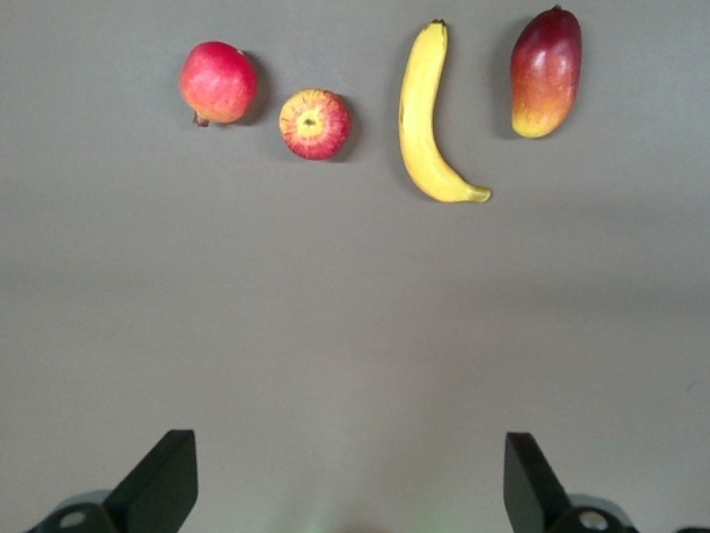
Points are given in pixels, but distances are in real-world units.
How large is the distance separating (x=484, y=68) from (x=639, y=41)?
0.158m

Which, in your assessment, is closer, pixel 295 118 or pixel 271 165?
pixel 295 118

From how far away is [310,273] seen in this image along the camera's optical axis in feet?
2.077

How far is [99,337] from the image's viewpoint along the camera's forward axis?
2.282 feet

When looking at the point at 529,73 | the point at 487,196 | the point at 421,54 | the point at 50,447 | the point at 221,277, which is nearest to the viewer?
the point at 529,73

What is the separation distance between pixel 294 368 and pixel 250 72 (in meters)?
0.353

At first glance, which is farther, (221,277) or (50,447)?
(50,447)

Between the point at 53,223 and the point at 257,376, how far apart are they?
1.035 ft

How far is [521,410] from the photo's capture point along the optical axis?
638 millimetres

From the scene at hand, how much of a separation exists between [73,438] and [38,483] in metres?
0.100

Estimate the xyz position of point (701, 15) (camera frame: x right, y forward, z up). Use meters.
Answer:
(0.350, 0.505, 0.254)

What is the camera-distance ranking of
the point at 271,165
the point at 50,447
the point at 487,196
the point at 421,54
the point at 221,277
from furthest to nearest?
the point at 50,447 → the point at 221,277 → the point at 271,165 → the point at 487,196 → the point at 421,54

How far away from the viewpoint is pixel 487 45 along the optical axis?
1.778ft

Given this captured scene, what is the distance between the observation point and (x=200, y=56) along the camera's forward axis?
52.3cm

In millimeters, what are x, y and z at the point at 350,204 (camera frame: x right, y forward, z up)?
(-4, 606, 71)

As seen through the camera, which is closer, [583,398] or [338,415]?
[583,398]

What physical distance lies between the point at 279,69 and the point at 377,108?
0.117m

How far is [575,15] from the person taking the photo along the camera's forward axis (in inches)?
20.56

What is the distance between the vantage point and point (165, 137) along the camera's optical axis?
0.616m

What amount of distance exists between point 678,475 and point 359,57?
0.633m

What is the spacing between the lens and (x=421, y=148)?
54.3 centimetres

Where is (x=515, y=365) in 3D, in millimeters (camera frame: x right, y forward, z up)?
(195, 625, -120)

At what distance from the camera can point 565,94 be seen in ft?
1.621
